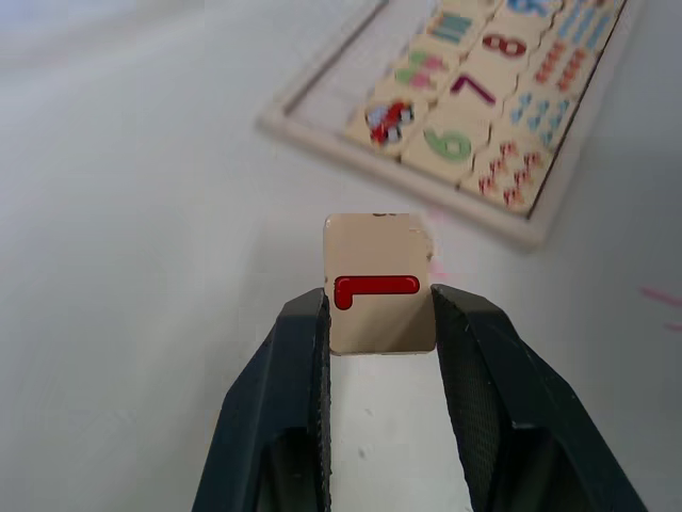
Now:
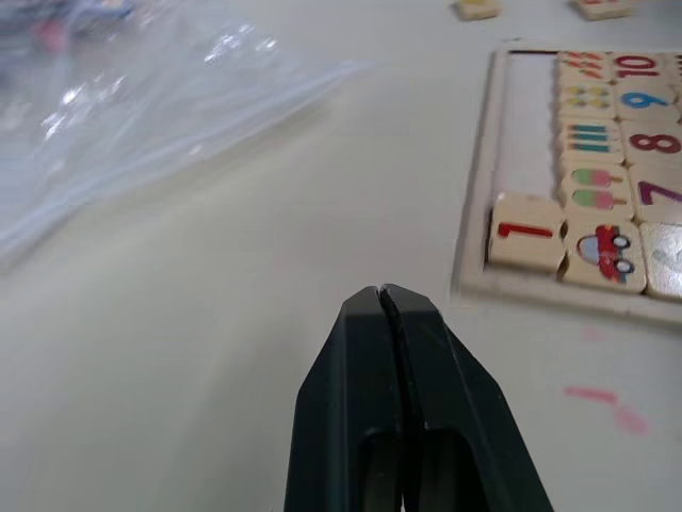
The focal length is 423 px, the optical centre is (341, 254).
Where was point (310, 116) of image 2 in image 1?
out of view
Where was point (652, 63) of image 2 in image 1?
out of view
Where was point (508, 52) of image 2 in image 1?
out of view
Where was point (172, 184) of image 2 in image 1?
[65, 42]
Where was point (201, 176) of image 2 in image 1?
[98, 38]
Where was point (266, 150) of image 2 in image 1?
[169, 17]
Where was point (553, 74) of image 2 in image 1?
out of view
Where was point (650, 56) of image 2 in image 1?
out of view
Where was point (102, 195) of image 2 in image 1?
out of view
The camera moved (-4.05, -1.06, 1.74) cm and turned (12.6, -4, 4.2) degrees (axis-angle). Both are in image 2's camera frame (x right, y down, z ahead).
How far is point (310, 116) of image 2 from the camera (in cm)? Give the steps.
Same point in image 1: out of view, so can't triangulate
Estimated depth ≈ 24.5 cm
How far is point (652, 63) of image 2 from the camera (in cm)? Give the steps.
Same point in image 1: out of view, so can't triangulate
Estimated depth ≈ 23.9 cm
